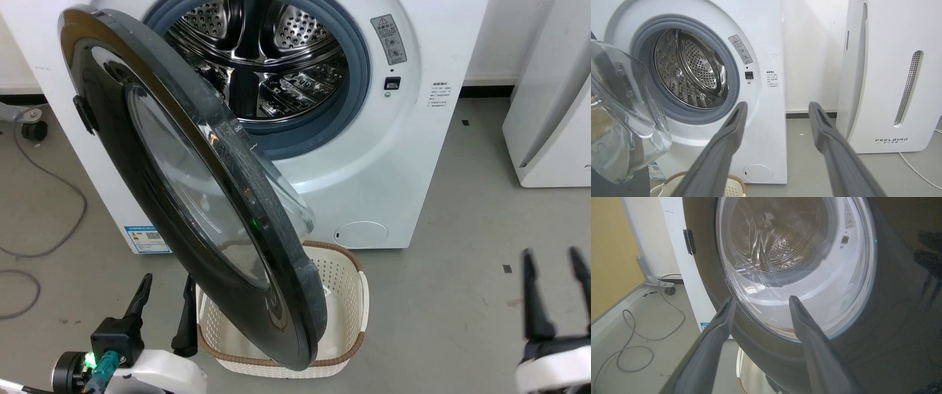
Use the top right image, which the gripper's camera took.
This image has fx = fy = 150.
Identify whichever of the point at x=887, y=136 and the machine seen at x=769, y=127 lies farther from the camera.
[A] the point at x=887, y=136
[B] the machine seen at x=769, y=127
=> A
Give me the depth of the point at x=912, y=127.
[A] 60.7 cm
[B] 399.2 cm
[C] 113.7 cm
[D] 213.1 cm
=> A
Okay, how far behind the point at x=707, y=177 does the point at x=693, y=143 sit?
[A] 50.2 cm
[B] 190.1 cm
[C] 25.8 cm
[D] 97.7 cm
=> A
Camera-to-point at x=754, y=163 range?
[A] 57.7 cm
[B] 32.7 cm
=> A
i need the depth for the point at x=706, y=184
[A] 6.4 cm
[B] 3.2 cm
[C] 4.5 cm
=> A
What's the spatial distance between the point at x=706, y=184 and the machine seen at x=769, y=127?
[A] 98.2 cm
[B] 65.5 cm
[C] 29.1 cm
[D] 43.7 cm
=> D
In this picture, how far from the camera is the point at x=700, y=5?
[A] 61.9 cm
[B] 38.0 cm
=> B
